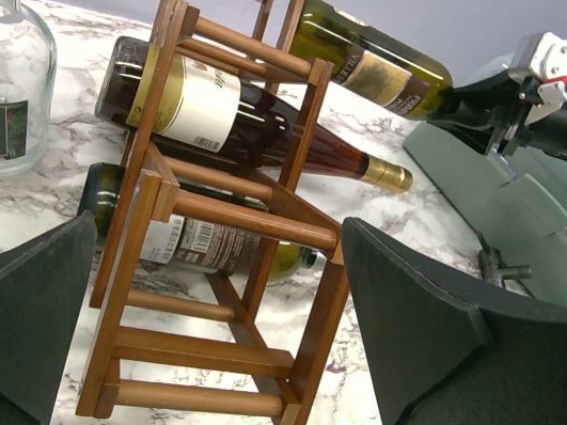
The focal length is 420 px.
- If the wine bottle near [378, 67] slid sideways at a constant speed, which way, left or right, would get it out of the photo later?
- left
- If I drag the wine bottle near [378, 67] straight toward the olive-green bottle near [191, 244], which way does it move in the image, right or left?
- left
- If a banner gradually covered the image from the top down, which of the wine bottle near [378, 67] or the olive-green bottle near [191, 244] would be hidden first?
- the wine bottle
